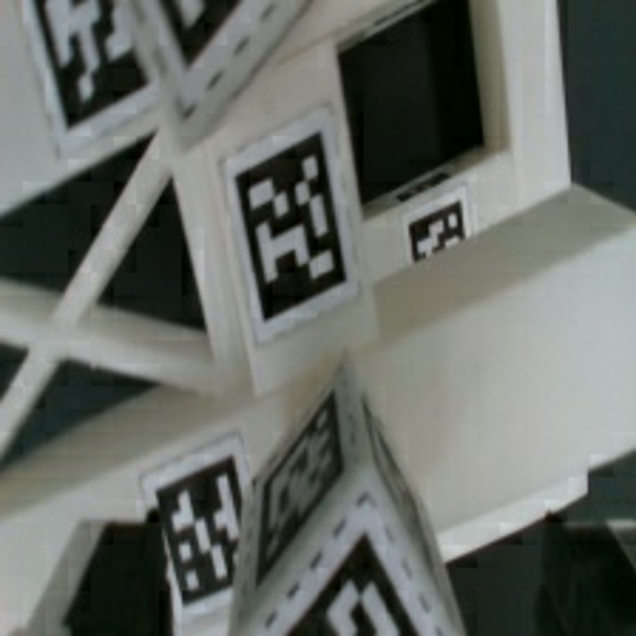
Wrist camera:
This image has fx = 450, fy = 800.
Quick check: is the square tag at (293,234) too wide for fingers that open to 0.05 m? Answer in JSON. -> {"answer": false}
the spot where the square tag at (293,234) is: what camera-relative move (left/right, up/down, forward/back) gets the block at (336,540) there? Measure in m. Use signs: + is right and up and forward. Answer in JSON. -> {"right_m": -0.009, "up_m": 0.032, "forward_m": 0.030}
